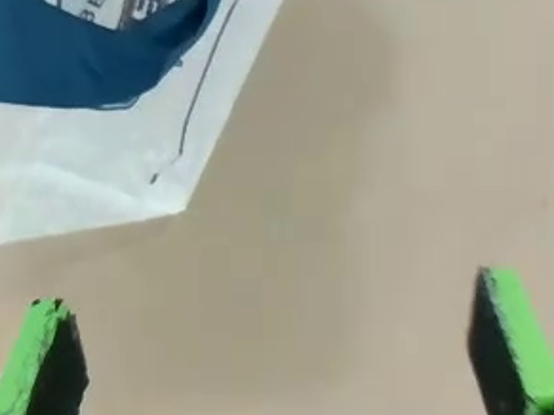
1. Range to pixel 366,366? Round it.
48 centimetres
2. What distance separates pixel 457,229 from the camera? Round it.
45 centimetres
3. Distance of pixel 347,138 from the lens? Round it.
43 centimetres
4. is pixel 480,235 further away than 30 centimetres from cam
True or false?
true
